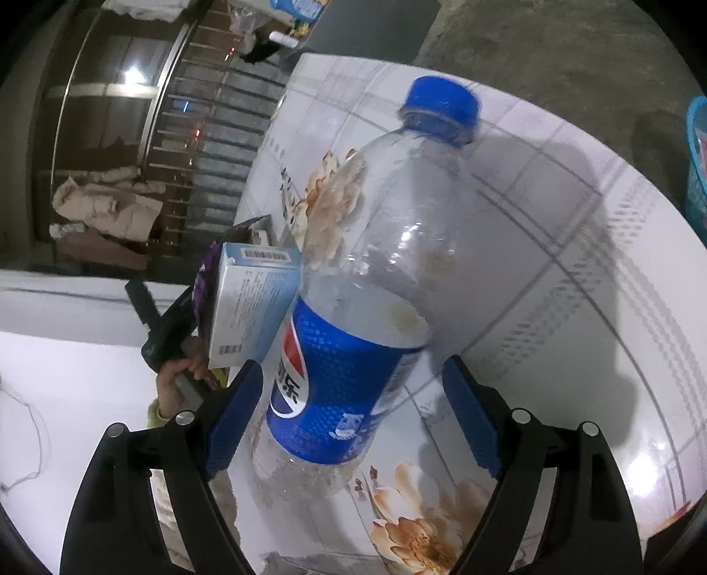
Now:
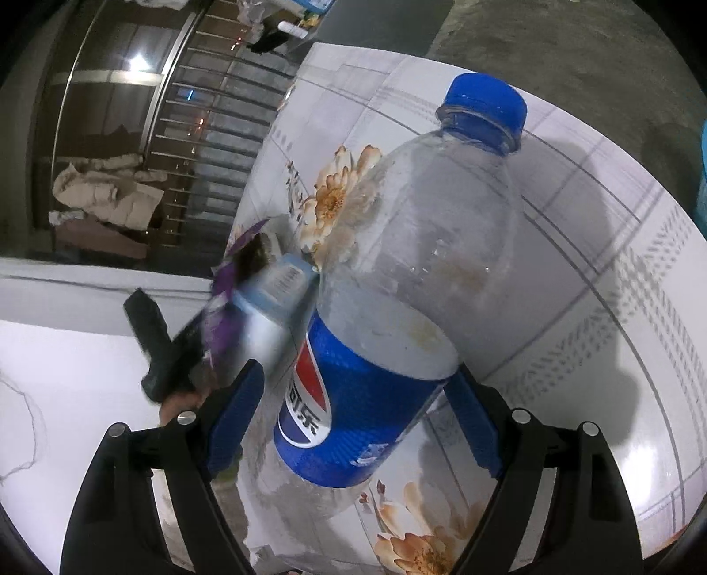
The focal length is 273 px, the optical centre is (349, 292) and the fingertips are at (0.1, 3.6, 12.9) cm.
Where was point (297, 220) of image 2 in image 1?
[290, 223]
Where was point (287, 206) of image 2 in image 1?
[281, 211]
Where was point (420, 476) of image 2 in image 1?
[409, 457]
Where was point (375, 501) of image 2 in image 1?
[369, 487]
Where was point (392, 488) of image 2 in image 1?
[383, 472]
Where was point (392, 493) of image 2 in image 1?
[384, 477]
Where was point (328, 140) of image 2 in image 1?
[317, 146]
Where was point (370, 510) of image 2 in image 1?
[365, 497]
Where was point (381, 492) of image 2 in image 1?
[374, 477]
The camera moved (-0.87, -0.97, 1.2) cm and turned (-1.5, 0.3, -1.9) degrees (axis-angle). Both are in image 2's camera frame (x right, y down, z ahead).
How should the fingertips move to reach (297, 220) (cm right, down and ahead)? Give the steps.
In image 1: (290, 223)
Lens distortion: small
Without the rotation = (290, 223) rotated by (1.5, -0.3, 1.9) degrees = (291, 213)
Parallax in y = 213 - 220 = -7 px, too small to triangulate
Depth by eye ~ 24.8 cm
Right of the camera ~ -4.9 cm
Down from the camera ~ -6.7 cm
From the fingertips = (right, down, depth) - fingertips = (-4.9, -6.7, 24.8) - (0.1, 3.6, 12.9) = (-5.0, -10.3, 11.9) cm
Between the fingers? no
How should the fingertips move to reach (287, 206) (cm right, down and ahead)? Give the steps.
In image 1: (281, 211)
Lens distortion: small
Without the rotation = (281, 211) rotated by (1.5, -0.3, 1.9) degrees = (282, 201)
Parallax in x = 282 - 287 = -5 px, too small to triangulate
Depth by eye ~ 27.2 cm
Right of the camera ~ -6.6 cm
Down from the camera ~ -9.0 cm
From the fingertips = (right, down, depth) - fingertips = (-6.6, -9.0, 27.2) - (0.1, 3.6, 12.9) = (-6.7, -12.6, 14.3) cm
Between the fingers? no
